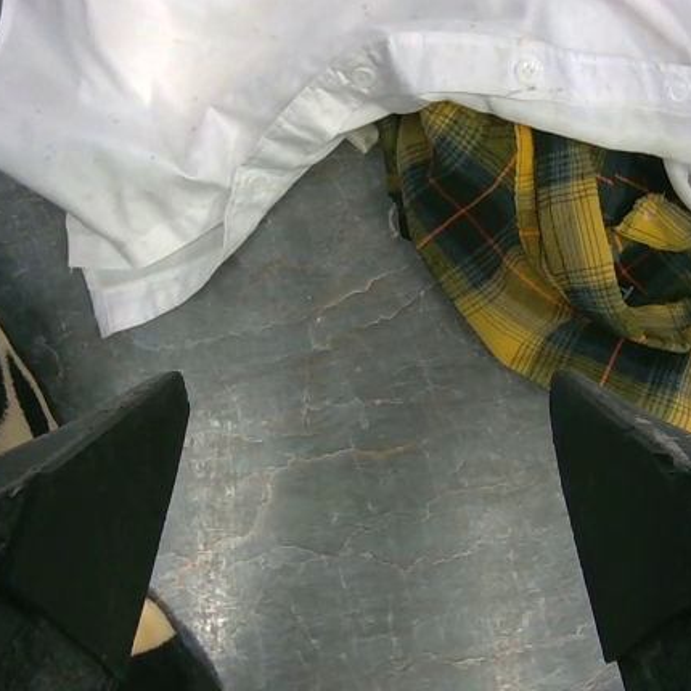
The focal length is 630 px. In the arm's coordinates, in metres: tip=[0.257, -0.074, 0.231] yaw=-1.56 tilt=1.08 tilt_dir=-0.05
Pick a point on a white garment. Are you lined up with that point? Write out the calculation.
White garment: at (253, 49)
Spot straight below the gripper: (328, 410)
Error right in the picture ≈ -0.046 m
Error up in the picture ≈ 0.202 m
Picture right, in the arm's axes = (cos(yaw), sin(yaw)) = (cos(-1.56), sin(-1.56)) = (0.011, -1.000)
Picture up, in the arm's axes = (-sin(yaw), cos(yaw)) = (1.000, 0.011)
Move = error right × picture right + error up × picture up = -0.046 × (0.011, -1.000) + 0.202 × (1.000, 0.011) = (0.201, 0.048) m
Goal = tip + move = (0.257, -0.074) + (0.201, 0.048) = (0.458, -0.026) m
Distance to move = √(0.201² + 0.048²) = 0.207 m
Lined up (within 0.02 m)? 0.207 ≥ 0.02, so no
